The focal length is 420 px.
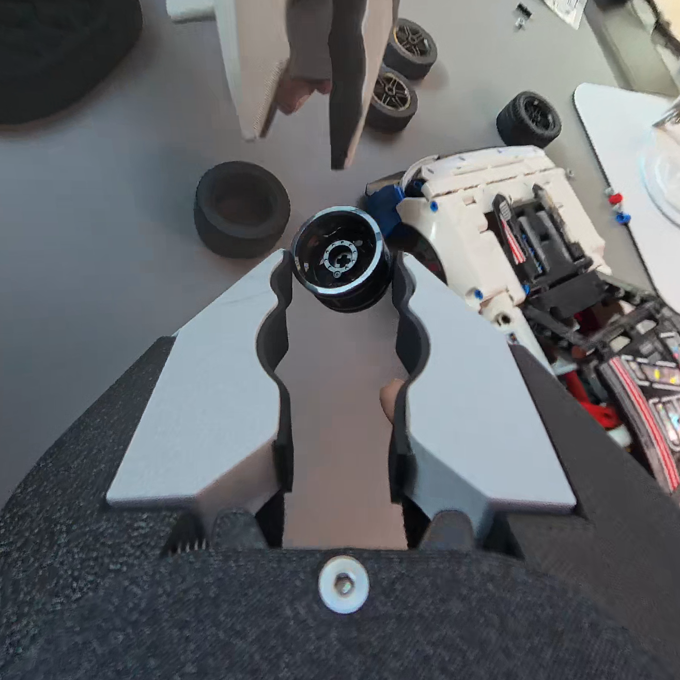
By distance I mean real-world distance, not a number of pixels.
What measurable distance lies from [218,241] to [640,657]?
0.183 metres

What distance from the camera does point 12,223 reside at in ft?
0.557

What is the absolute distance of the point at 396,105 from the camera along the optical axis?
9.80 inches

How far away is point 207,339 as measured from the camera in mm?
95

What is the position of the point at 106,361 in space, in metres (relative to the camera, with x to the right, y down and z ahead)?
(-0.094, 0.007, 0.172)

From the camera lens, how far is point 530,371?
86 mm

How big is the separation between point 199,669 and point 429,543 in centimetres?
3.0

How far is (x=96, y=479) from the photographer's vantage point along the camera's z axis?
0.069m

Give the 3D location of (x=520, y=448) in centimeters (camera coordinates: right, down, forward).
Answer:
(3.0, 1.7, 7.2)

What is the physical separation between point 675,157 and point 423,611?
1.593 ft

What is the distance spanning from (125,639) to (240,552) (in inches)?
0.54

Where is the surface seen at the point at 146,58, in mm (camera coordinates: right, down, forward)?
(-104, -153, 208)

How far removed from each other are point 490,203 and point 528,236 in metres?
0.026

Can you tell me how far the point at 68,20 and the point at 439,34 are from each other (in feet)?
0.852

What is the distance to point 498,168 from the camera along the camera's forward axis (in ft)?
0.722

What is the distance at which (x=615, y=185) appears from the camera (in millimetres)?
333

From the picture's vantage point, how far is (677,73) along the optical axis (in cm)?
44.5

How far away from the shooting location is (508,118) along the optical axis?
288 mm
